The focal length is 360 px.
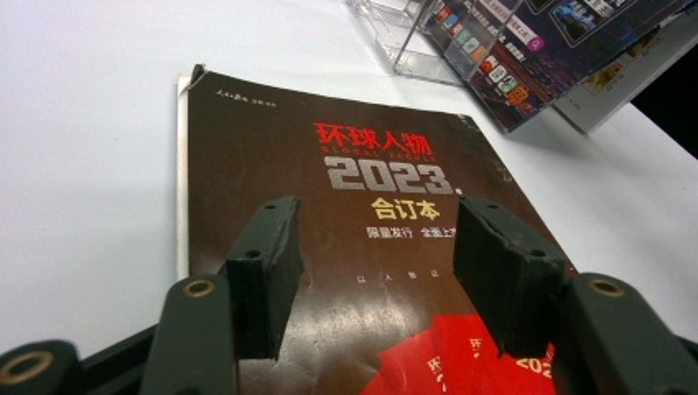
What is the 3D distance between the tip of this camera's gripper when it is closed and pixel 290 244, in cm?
3.6

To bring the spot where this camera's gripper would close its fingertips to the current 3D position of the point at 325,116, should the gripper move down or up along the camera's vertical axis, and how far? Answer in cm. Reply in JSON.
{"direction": "up", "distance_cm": 5.6}

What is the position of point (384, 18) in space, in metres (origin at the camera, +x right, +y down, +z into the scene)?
(0.036, -0.183, 0.364)

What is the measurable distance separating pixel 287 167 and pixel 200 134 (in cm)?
4.3

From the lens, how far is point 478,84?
1.049 ft

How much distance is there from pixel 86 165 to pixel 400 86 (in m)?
0.217

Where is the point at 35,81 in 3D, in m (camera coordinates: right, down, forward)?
(-0.139, -0.052, 0.157)

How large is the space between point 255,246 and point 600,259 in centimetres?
24.3

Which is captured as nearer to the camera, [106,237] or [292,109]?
[106,237]

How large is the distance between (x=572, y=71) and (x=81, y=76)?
320 mm

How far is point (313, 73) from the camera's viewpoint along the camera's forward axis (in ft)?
0.815

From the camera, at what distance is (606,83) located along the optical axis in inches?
13.43

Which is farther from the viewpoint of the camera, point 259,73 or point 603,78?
point 603,78

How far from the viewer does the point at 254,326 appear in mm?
71

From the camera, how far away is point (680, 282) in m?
0.247

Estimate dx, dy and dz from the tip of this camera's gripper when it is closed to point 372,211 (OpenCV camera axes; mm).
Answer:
(2, -1, 64)

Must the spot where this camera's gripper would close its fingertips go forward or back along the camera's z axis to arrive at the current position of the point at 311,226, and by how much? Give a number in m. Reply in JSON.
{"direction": "forward", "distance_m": 0.044}

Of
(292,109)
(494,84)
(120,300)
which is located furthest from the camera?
(494,84)

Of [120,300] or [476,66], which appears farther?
[476,66]

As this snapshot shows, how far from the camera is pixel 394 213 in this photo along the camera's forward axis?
18.2 centimetres

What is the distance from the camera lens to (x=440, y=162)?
22.8 cm

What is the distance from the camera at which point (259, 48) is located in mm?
245

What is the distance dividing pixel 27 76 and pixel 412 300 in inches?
7.70

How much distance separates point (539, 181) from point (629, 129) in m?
0.276

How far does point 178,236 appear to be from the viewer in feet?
0.439

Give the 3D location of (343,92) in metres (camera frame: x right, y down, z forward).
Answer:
(-0.004, -0.072, 0.245)

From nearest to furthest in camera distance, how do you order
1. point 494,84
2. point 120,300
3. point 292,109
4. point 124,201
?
point 120,300 < point 124,201 < point 292,109 < point 494,84
